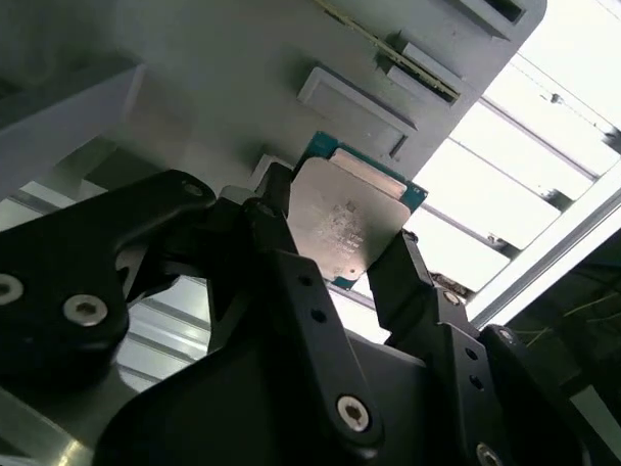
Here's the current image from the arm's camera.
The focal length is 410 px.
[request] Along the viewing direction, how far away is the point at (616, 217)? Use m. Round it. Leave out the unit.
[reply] 0.23
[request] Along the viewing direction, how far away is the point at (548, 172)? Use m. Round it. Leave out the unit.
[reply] 0.22
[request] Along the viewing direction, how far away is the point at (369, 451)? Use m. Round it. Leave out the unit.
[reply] 0.06
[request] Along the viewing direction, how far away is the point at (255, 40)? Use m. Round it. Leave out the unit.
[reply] 0.18
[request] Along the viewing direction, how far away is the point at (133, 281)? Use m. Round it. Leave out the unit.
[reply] 0.09
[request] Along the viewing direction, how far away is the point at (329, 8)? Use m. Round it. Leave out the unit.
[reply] 0.16
